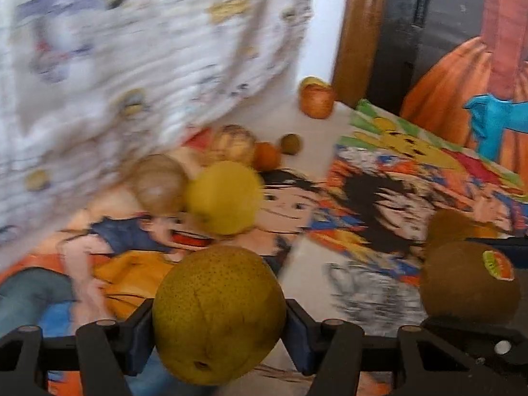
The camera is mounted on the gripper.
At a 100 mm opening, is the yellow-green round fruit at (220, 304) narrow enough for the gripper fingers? Yes
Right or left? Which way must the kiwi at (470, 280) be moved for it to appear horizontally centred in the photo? left
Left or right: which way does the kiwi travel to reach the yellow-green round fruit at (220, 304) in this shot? left
